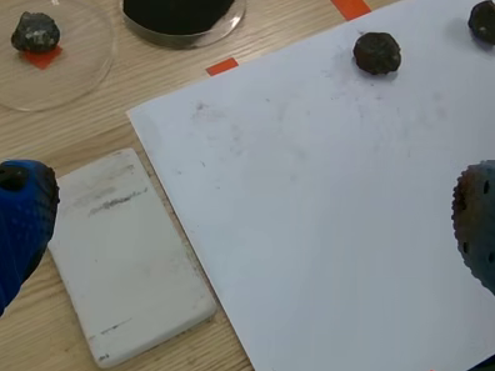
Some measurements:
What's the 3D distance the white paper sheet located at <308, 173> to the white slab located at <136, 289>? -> around 4.6 inches
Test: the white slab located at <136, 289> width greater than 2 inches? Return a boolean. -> true
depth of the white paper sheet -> around 11.1 inches
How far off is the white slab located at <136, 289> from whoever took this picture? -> around 9.6 inches
